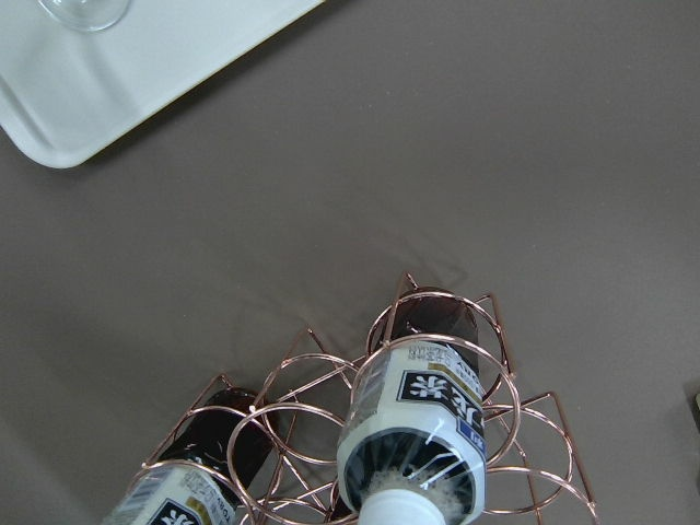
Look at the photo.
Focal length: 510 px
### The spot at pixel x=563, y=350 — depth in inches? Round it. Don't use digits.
Fifteen inches

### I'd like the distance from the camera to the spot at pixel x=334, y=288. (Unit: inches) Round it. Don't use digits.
Fifteen inches

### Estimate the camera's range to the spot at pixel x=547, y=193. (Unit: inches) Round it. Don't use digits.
Fourteen inches

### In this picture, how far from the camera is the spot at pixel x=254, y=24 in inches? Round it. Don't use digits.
Thirteen inches

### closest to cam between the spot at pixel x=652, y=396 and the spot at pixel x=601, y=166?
The spot at pixel x=601, y=166

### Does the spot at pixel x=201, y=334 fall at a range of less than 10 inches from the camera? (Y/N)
N

